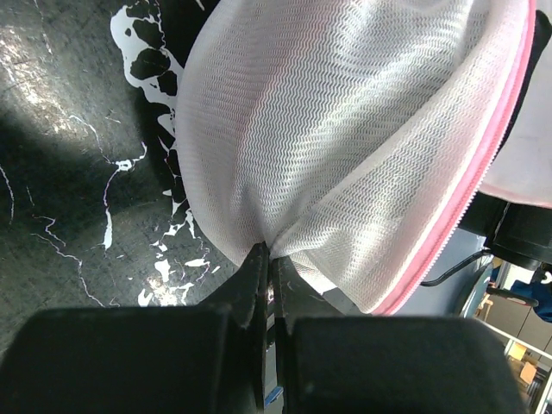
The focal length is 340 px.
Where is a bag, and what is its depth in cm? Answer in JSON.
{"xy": [341, 124], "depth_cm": 10.6}
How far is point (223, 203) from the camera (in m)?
0.132
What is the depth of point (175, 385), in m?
0.031
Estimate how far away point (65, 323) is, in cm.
3.4
